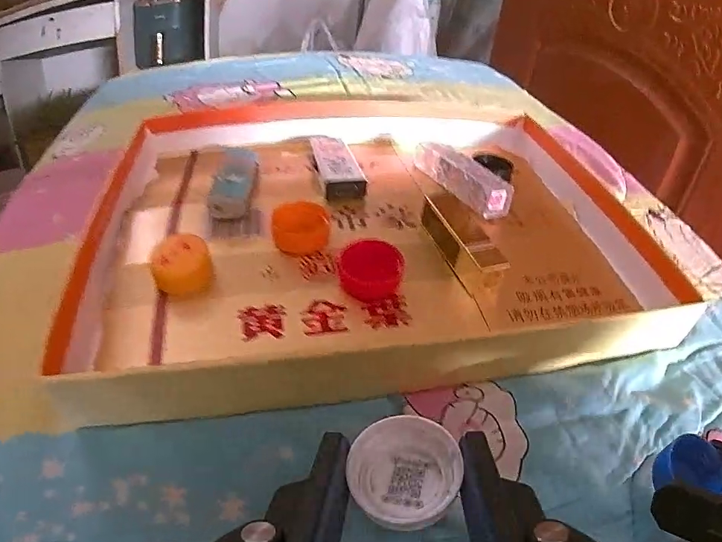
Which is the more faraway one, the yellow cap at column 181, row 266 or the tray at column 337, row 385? The yellow cap.
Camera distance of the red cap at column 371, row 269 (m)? 0.212 meters.
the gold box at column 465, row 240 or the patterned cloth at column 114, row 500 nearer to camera The patterned cloth.
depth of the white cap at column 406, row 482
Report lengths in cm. 11.7 centimeters.
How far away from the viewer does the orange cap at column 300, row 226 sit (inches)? 8.6 inches.
